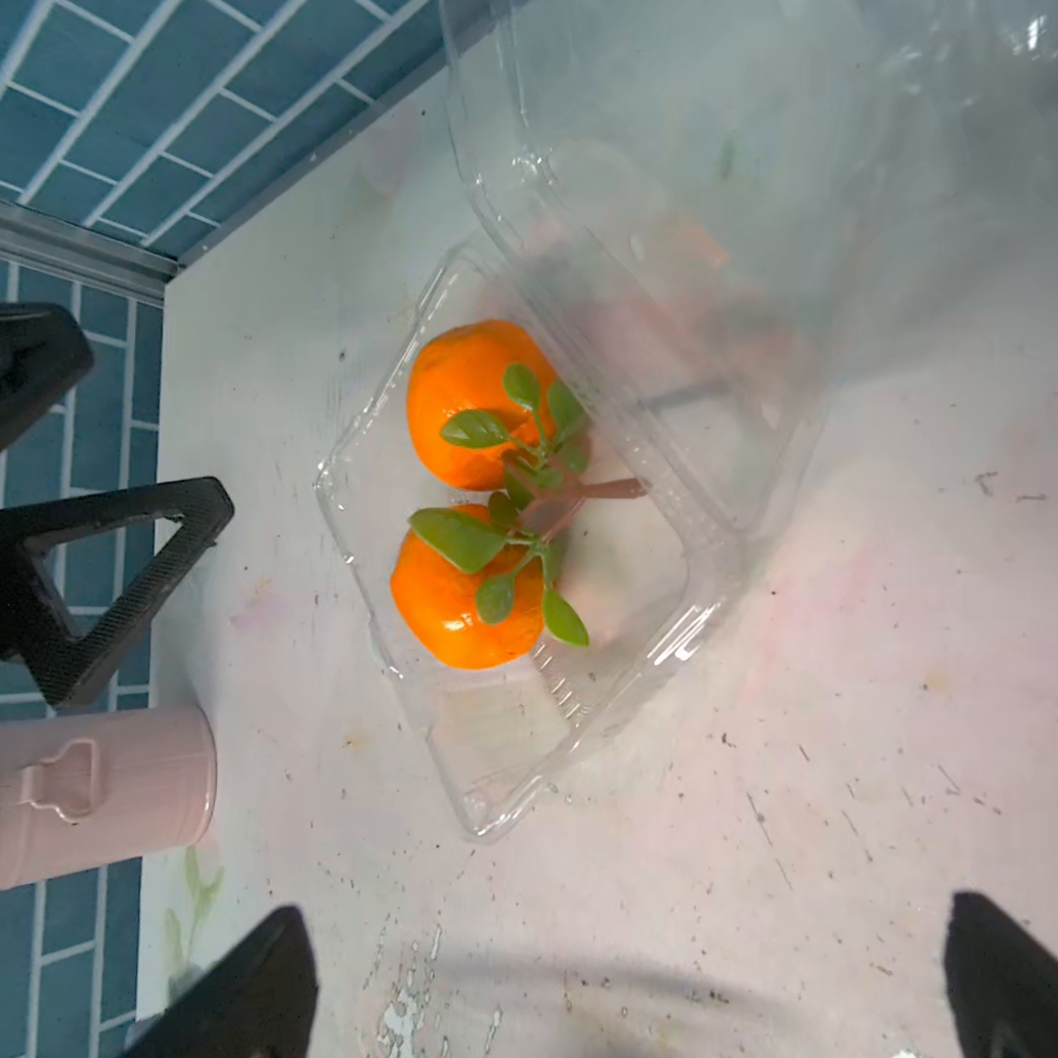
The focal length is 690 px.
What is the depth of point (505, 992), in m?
0.297
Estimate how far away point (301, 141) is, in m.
0.475
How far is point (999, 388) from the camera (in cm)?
20.1
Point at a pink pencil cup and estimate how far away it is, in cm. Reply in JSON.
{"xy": [100, 787], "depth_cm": 42.4}
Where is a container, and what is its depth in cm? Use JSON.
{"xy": [666, 169], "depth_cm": 28.2}
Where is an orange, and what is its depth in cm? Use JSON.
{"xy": [461, 365], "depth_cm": 25.0}
